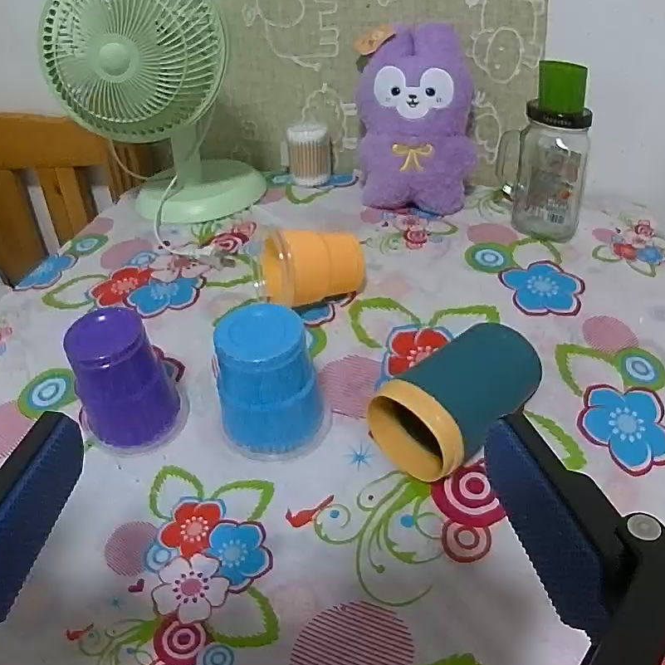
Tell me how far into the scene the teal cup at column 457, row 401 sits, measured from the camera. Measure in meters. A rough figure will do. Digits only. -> 0.26
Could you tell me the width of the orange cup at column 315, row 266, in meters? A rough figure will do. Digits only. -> 0.06
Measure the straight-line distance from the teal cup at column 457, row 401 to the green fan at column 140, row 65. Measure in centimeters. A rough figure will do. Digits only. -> 42
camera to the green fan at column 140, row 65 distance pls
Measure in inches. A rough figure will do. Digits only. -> 18
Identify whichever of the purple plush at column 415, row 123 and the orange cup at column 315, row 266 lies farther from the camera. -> purple plush
